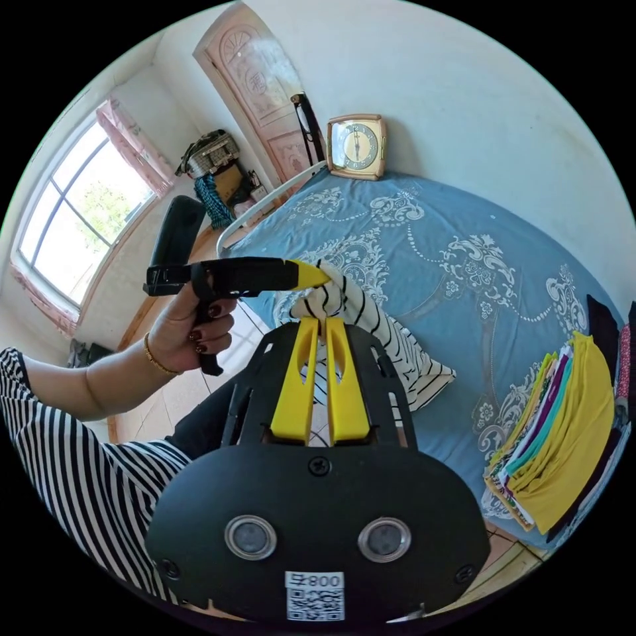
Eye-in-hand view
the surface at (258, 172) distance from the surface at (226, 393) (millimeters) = 2826
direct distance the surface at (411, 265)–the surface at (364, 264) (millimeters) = 177
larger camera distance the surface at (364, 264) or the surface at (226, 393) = surface at (364, 264)
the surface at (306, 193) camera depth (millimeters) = 1096
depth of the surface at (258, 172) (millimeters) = 1997
